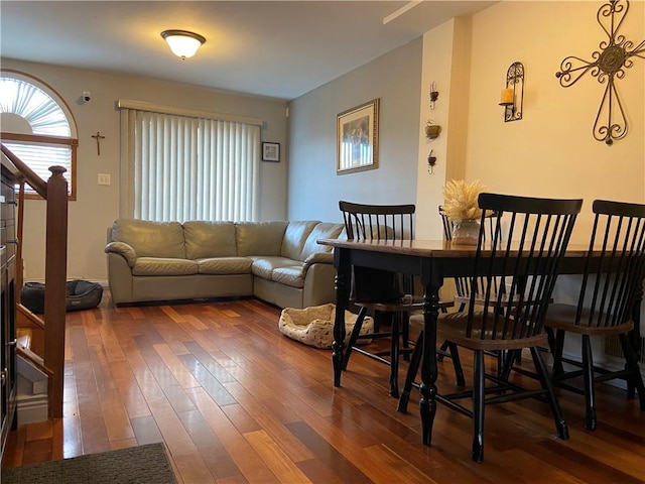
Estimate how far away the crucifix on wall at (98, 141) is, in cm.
543.8
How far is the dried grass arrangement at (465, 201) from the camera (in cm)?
225.6
